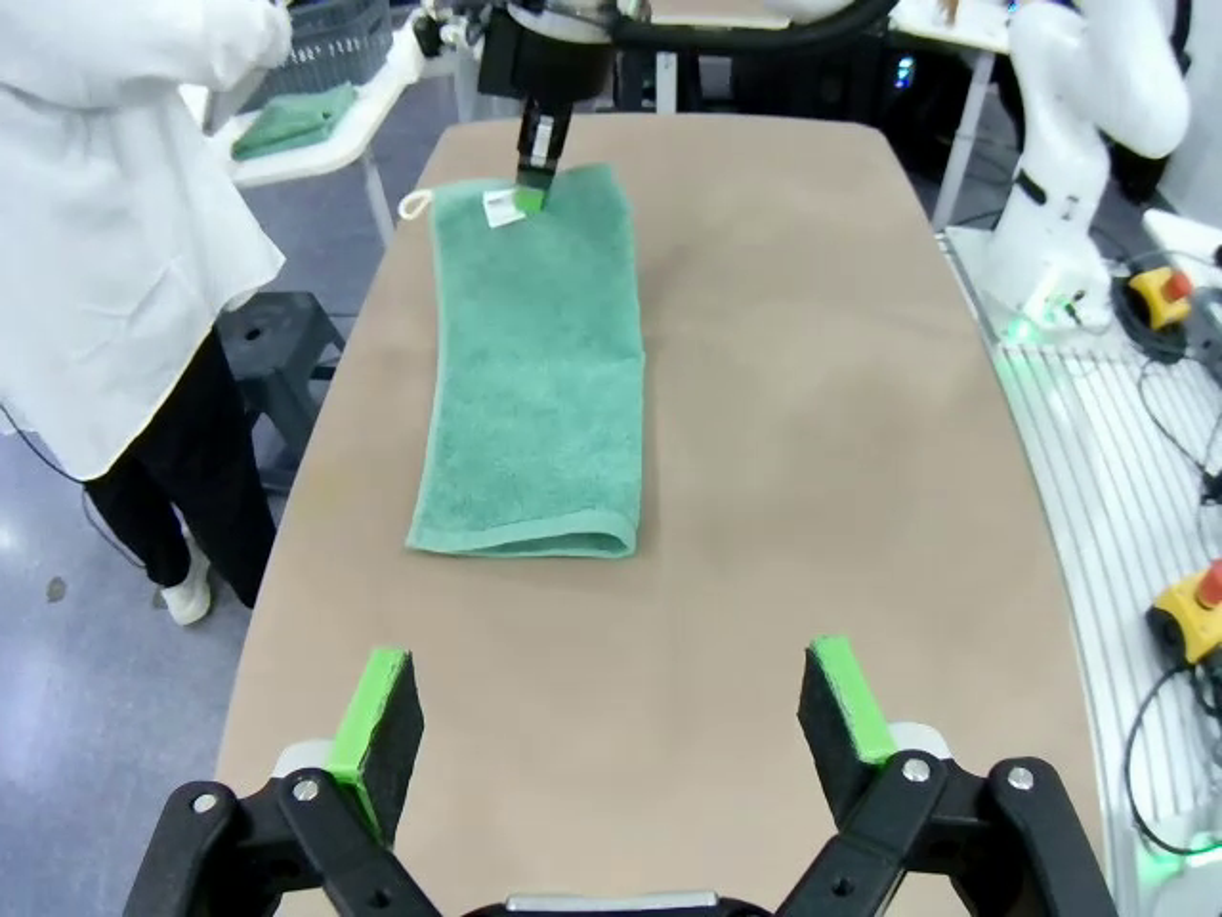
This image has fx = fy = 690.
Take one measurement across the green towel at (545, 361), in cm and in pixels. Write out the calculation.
Actual span ≈ 17.4 cm
Opposite edges: (440, 359), (643, 364)
Span in the image = √((643 - 440)² + (364 - 359)²) = 203 px
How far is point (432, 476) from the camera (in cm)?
51.7
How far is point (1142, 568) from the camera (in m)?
0.584
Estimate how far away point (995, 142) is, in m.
2.375
